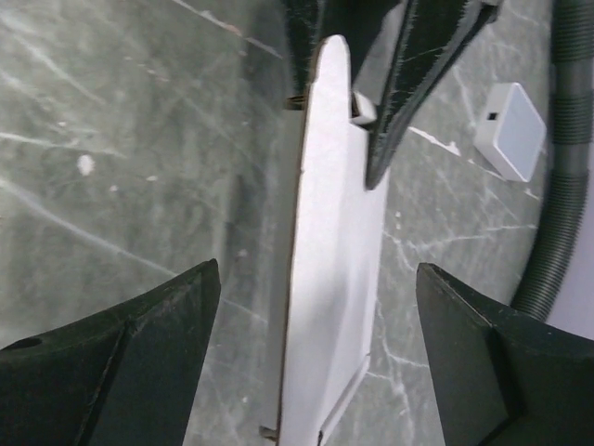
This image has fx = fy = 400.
Prompt: From where the camera stands, is the spot at (234, 76) or the spot at (182, 359) closer?
Response: The spot at (182, 359).

Prompt: Where along the depth axis is the spot at (233, 319), counting from the camera?
Response: 9.7 in.

Prompt: depth from camera for the spot at (387, 160)
Response: 6.5 in.

Prompt: What's the z-distance of the spot at (62, 20) from the camera?
Response: 6.6 in.

Prompt: the camera and the spot at (568, 151) more than 8 in apart?
Response: Yes.

Prompt: What distance is the spot at (349, 18) from the camera at?
Response: 6.2 in.

